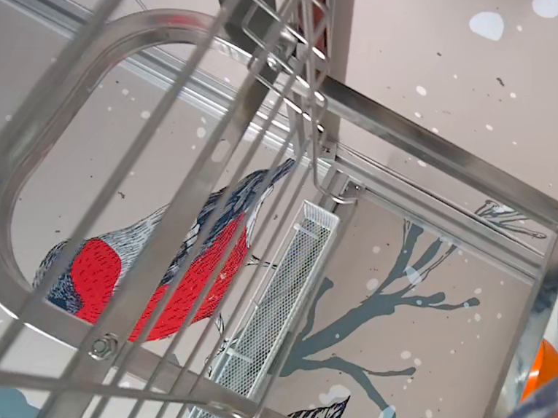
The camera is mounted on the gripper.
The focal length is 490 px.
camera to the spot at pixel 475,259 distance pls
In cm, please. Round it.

Estimated at 73 cm.

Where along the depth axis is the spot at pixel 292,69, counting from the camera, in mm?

Maybe 289 mm.

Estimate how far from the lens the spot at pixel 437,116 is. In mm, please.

Roughly 580 mm.

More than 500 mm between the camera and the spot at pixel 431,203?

Yes.

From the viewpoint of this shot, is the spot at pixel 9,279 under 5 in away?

No.

